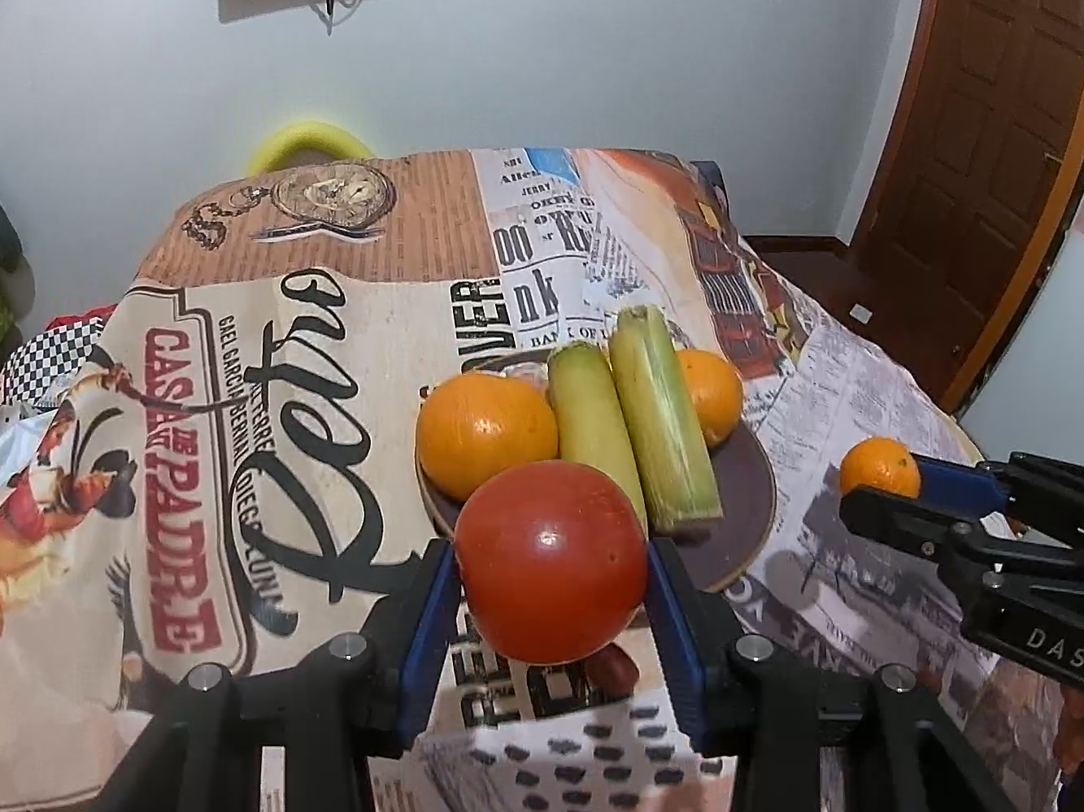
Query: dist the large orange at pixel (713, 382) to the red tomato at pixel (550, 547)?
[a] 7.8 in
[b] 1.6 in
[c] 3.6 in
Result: a
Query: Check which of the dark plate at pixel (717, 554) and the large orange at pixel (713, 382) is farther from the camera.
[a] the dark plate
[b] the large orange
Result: b
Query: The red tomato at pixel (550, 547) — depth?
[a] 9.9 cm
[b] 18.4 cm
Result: a
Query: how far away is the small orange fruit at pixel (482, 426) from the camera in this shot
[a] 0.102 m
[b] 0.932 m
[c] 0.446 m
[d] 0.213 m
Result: d
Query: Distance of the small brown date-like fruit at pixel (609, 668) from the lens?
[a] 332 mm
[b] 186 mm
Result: b
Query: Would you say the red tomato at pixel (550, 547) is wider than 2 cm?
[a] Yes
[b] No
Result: a
